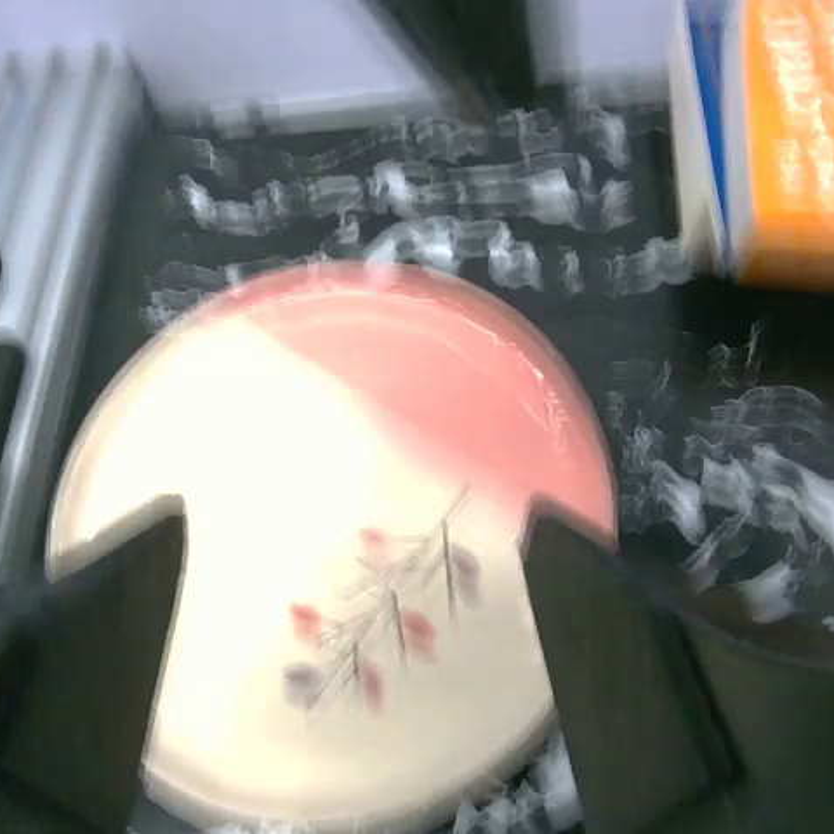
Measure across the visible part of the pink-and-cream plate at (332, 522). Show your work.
Real size ≈ 23.0 cm
Opposite edges: (233, 289), (458, 802)
Apparent size = √((458 − 233)² + (802 − 289)²) = 560 px
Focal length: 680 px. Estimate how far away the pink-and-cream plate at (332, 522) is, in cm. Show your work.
Distance from the camera = focal length × real size / apparent size = 680 × 23.0 / 560 = 27.9 cm
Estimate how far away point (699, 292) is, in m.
0.289
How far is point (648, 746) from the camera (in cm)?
8.5
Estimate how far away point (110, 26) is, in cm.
40.7
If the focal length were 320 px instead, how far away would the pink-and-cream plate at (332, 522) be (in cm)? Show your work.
Distance from the camera = focal length × real size / apparent size = 320 × 23.0 / 560 = 13.1 cm
